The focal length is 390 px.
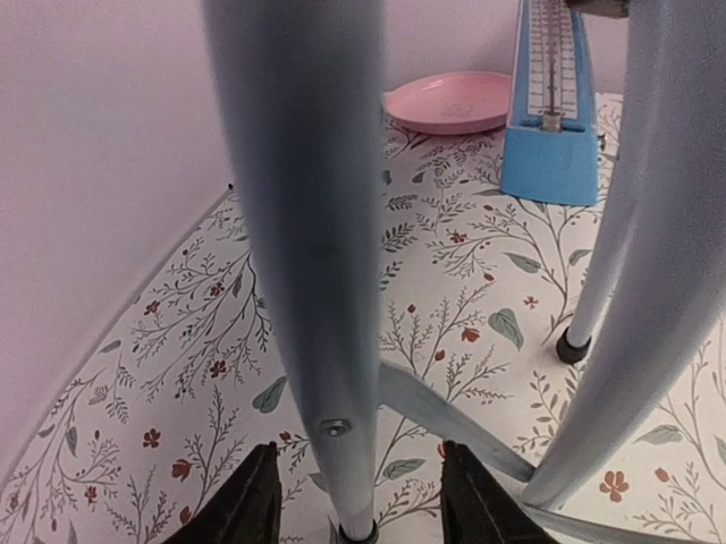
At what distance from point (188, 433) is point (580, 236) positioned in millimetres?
327

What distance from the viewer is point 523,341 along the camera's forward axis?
225 millimetres

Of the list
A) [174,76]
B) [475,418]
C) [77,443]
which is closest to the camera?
[475,418]

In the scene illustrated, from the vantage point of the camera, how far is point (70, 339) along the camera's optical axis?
319 mm

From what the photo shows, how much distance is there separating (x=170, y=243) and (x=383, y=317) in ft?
0.96

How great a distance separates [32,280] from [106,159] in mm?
149

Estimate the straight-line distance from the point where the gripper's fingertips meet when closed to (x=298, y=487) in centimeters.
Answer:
12.6

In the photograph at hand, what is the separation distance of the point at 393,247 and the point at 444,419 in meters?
0.16

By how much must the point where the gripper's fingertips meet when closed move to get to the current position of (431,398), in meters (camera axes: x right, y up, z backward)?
(0.042, -0.025, -0.120)

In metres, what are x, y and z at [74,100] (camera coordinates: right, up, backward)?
(-0.289, 0.169, -0.293)

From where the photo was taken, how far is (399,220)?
0.34 meters

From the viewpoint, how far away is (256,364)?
0.26 m

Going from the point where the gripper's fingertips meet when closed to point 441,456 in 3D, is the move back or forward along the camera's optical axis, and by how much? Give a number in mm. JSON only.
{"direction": "forward", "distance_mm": 94}

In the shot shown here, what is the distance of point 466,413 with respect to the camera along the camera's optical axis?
7.97 inches

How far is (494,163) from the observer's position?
0.38m

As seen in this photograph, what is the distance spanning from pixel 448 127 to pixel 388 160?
0.08 m

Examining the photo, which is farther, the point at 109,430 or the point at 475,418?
the point at 109,430

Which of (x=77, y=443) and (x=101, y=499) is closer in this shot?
(x=101, y=499)

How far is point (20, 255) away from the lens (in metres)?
0.27

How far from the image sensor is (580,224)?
28.4 cm

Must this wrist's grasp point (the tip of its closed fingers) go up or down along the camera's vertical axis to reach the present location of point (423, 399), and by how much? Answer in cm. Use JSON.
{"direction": "down", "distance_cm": 2.6}

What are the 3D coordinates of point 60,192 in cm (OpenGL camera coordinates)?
(-29.5, 7.4, -29.9)

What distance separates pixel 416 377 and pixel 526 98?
9.41 inches

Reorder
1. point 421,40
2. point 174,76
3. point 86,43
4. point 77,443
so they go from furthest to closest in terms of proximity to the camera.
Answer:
1. point 421,40
2. point 174,76
3. point 86,43
4. point 77,443

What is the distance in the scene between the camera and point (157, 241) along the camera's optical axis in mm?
417

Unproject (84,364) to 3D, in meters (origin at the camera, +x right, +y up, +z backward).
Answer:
(-0.270, -0.096, -0.306)

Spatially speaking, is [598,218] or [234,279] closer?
[598,218]
